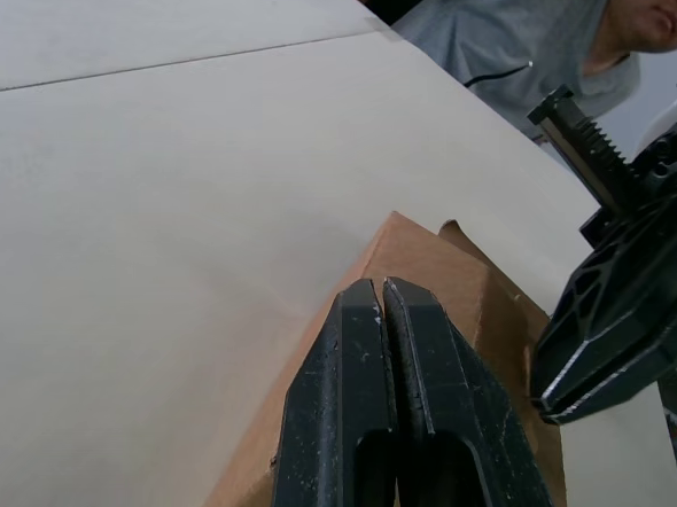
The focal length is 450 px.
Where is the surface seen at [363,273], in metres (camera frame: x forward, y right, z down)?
(0.124, 0.007, 0.006)

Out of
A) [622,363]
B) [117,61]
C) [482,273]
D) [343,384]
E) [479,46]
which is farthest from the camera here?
[479,46]

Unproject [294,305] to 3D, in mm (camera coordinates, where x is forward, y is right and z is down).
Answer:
(174, -17, 20)

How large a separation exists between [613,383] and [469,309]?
3.6 centimetres

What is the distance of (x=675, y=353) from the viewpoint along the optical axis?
99 millimetres

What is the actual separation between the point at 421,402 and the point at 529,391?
6.2 cm

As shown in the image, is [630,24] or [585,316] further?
[630,24]

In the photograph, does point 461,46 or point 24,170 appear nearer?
point 24,170

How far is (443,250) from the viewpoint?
135 mm

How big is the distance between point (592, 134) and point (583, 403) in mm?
97

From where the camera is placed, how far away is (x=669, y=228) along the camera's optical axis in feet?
0.39

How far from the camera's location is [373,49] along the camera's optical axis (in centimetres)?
43.5

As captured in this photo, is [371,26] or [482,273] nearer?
[482,273]

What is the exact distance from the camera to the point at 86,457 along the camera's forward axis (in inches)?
4.24

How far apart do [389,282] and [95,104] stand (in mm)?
167

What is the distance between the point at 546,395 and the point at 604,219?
0.292ft

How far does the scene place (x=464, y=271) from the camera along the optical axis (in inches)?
5.14

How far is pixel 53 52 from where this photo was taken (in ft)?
0.64

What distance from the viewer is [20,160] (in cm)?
15.6

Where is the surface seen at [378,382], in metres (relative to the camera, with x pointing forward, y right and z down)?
(0.062, 0.005, 0.018)

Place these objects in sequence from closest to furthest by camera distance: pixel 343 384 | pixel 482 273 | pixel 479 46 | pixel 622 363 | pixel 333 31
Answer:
1. pixel 343 384
2. pixel 622 363
3. pixel 482 273
4. pixel 333 31
5. pixel 479 46

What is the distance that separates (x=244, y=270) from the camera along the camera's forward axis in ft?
0.58
